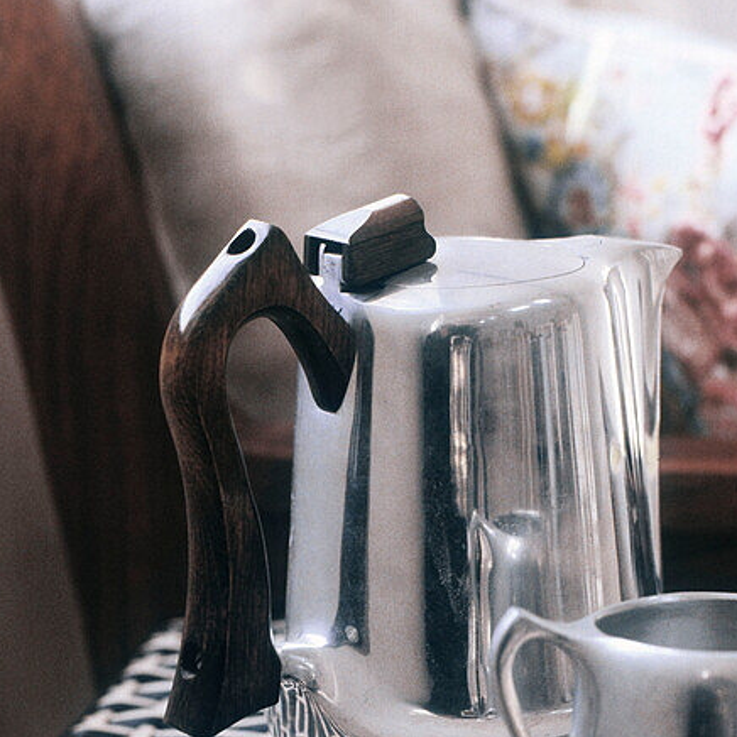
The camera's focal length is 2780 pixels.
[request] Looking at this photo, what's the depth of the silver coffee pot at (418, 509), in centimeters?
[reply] It's about 85.9 cm away.
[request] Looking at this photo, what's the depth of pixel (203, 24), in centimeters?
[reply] It's about 124.3 cm away.
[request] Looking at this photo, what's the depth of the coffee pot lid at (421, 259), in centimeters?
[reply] It's about 88.9 cm away.
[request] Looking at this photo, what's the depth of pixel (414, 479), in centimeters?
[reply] It's about 85.8 cm away.
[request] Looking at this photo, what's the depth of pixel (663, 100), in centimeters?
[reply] It's about 127.4 cm away.
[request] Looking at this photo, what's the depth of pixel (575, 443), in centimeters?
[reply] It's about 87.0 cm away.
